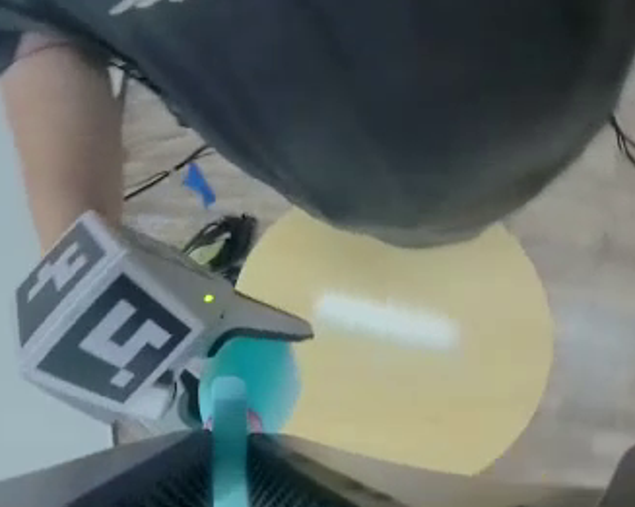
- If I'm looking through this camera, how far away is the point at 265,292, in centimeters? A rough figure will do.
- 61 centimeters
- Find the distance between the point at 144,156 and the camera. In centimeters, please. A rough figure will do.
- 194 centimeters
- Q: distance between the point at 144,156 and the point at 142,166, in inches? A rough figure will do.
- 3 inches
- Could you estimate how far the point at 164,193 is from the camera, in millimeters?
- 1832 millimeters
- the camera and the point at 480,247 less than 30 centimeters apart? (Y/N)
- N
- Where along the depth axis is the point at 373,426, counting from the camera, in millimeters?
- 540 millimeters
